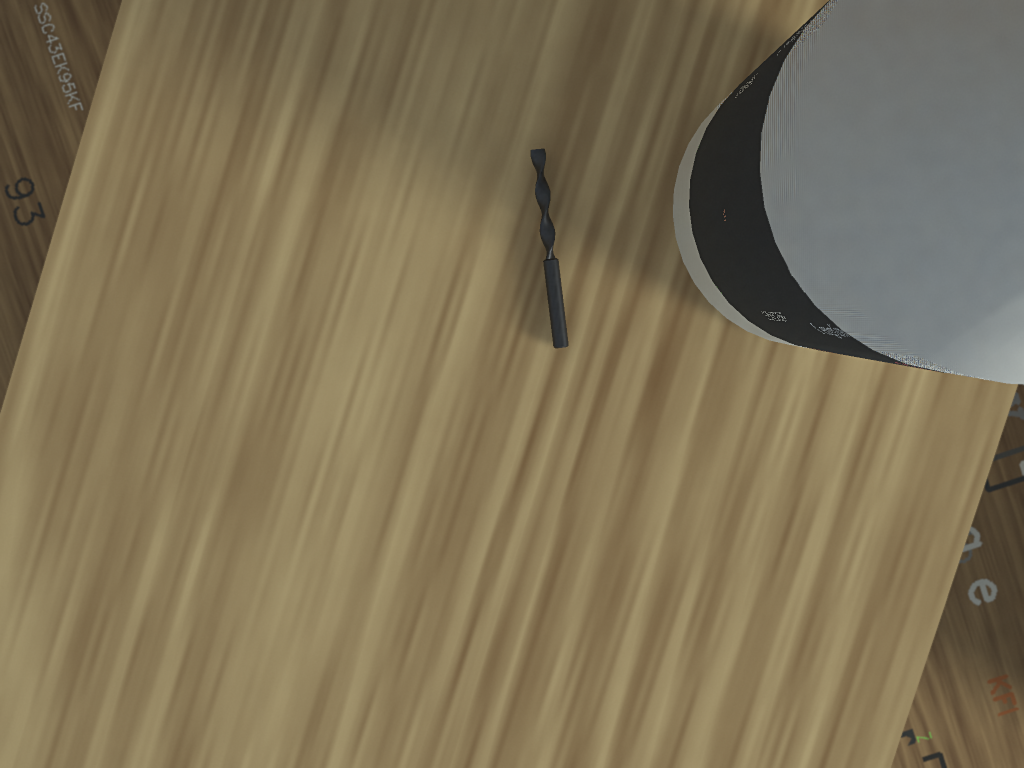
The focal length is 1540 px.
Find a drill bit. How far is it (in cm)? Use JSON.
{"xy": [550, 257], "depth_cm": 42.0}
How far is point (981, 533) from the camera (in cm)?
76.2
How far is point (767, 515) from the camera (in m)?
0.428
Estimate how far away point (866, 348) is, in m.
0.279
